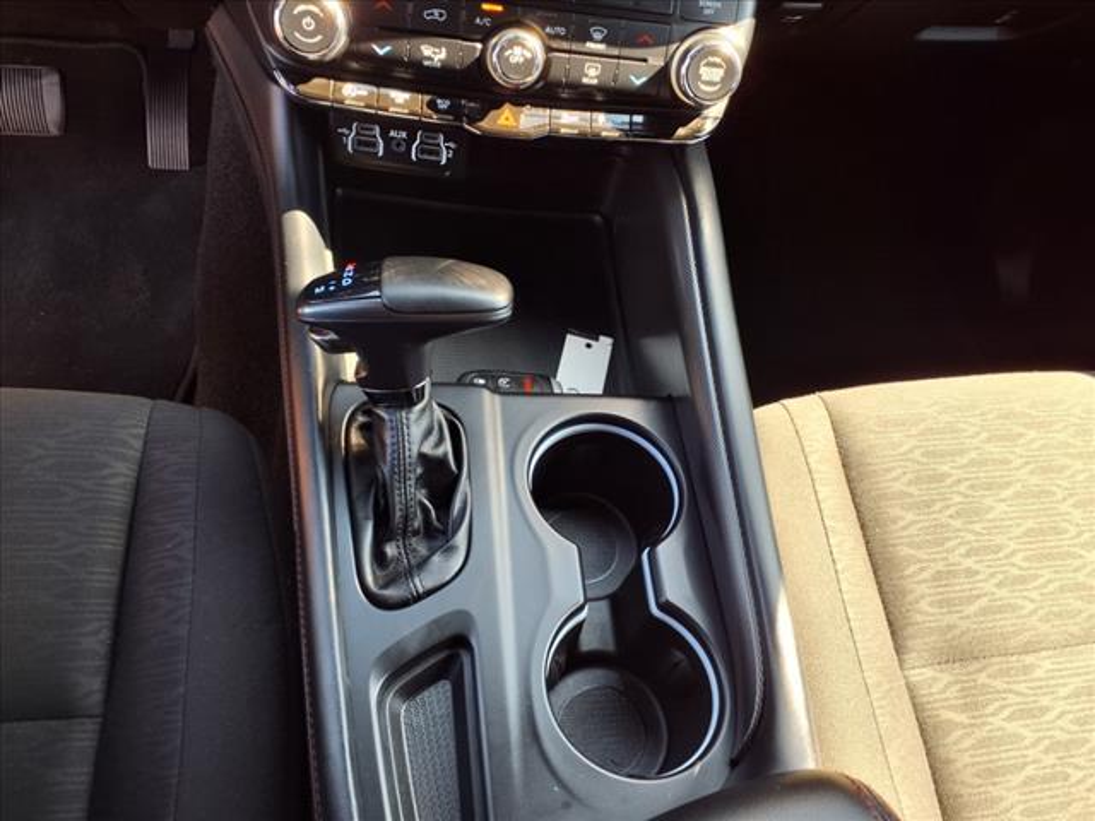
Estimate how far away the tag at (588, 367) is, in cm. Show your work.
Opposite edges: (587, 335), (575, 394)
True span ≈ 3.8 cm
Span in pixels = √((587 - 575)² + (394 - 335)²) = 60 px
Focal length ≈ 850 px
Depth = focal length × true span / span in pixels = 850 × 3.8 / 60 = 53.8 cm
